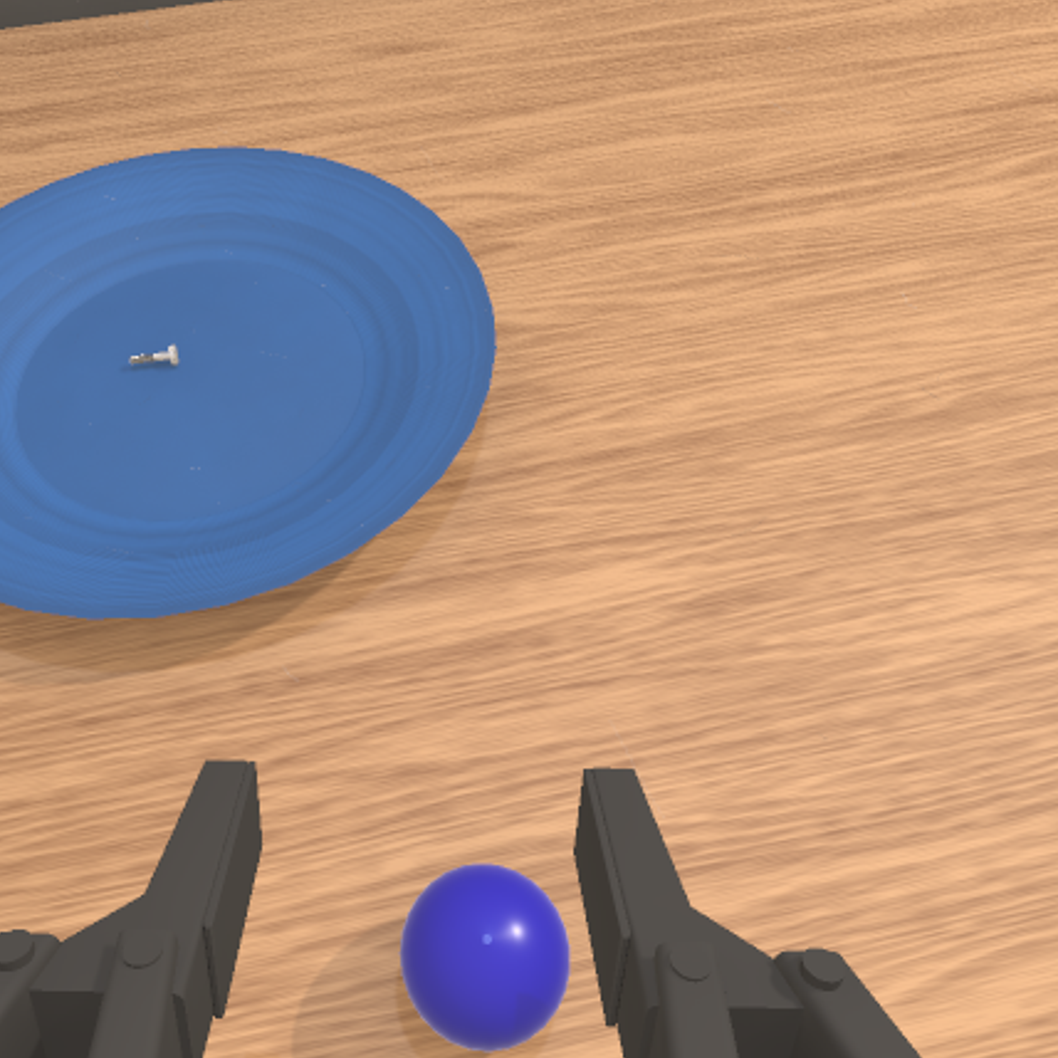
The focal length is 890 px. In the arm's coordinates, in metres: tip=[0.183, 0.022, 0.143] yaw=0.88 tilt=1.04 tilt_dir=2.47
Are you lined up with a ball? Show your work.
Ball: pixel (485, 957)
Going straight down, the gripper lands at: (428, 905)
Gap right in the image: about 0.012 m
Gap up in the image: about -0.012 m
Image right, in the arm's axes = (cos(yaw), sin(yaw)) = (cos(0.88), sin(0.88)) = (0.637, 0.771)
Image up, in the arm's axes = (-sin(yaw), cos(yaw)) = (-0.771, 0.637)
Move = gap right * image right + gap up * image up = 0.012 * (0.637, 0.771) + (-0.012) * (-0.771, 0.637) = (0.017, 0.002) m
Target = tip + move = (0.183, 0.022) + (0.017, 0.002) = (0.200, 0.024) m
Distance to move = sqrt(0.017^2 + 0.002^2) = 0.017 m
Lined up (within 0.02 m)? 0.017 < 0.02, so yes
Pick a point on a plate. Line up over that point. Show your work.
Plate: pixel (203, 448)
Going straight down, the gripper lands at: (428, 905)
Gap right in the image: about -0.083 m
Gap up in the image: about 0.157 m
Image right, in the arm's axes = (cos(yaw), sin(yaw)) = (cos(0.88), sin(0.88)) = (0.637, 0.771)
Image up, in the arm's axes = (-sin(yaw), cos(yaw)) = (-0.771, 0.637)
Move = gap right * image right + gap up * image up = -0.083 * (0.637, 0.771) + 0.157 * (-0.771, 0.637) = (-0.174, 0.036) m
Target = tip + move = (0.183, 0.022) + (-0.174, 0.036) = (0.009, 0.058) m
Distance to move = sqrt((-0.174)^2 + 0.036^2) = 0.178 m
Lined up before the move (within 0.02 m)? 0.178 >= 0.02, so no
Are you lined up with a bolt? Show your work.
Bolt: pixel (156, 357)
Going straight down, the gripper lands at: (428, 905)
Gap right in the image: about -0.105 m
Gap up in the image: about 0.198 m
Image right, in the arm's axes = (cos(yaw), sin(yaw)) = (cos(0.88), sin(0.88)) = (0.637, 0.771)
Image up, in the arm's axes = (-sin(yaw), cos(yaw)) = (-0.771, 0.637)
Move = gap right * image right + gap up * image up = -0.105 * (0.637, 0.771) + 0.198 * (-0.771, 0.637) = (-0.220, 0.045) m
Target = tip + move = (0.183, 0.022) + (-0.220, 0.045) = (-0.037, 0.067) m
Distance to move = sqrt((-0.220)^2 + 0.045^2) = 0.225 m
Lined up (within 0.02 m)? 0.225 >= 0.02, so no
